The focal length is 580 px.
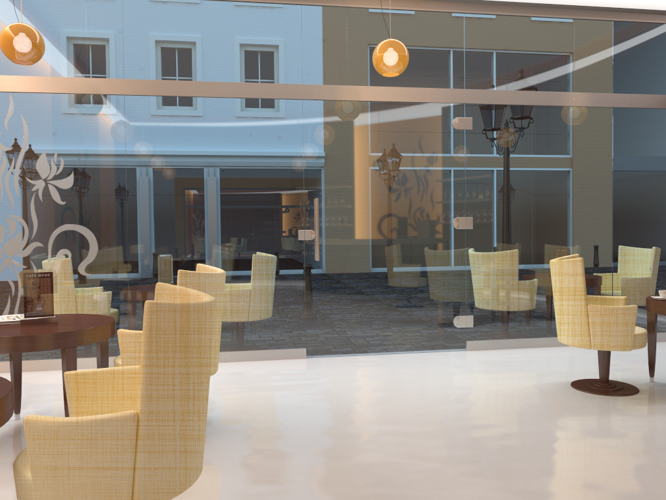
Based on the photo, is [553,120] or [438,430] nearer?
[438,430]

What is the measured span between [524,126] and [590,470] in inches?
153

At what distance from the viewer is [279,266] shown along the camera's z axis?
5.54 meters

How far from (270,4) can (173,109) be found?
1.36 meters

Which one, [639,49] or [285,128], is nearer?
[285,128]

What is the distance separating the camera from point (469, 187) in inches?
230

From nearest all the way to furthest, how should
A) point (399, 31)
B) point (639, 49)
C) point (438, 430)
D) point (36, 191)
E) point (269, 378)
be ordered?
point (438, 430) < point (269, 378) < point (36, 191) < point (399, 31) < point (639, 49)

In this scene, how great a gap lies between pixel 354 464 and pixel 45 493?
66.0 inches

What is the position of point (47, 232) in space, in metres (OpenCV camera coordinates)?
(-2.58, -0.16, 5.20)

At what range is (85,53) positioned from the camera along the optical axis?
5.21 meters

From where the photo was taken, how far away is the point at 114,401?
2.34 metres

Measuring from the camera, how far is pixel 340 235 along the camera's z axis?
5.63m

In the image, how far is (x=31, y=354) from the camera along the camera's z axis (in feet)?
17.1

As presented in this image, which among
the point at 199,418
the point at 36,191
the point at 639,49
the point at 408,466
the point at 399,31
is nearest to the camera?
the point at 199,418

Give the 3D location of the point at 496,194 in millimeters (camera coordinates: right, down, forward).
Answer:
(1668, -567, 5883)

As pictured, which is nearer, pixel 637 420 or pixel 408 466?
pixel 408 466

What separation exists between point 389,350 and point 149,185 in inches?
110

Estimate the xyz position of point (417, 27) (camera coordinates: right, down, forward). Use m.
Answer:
(0.84, -2.20, 5.70)

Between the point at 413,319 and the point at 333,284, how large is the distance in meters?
0.89

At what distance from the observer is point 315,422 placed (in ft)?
12.1

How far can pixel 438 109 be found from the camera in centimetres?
576

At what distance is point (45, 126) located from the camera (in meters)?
5.18

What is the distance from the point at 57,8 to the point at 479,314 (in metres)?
4.91
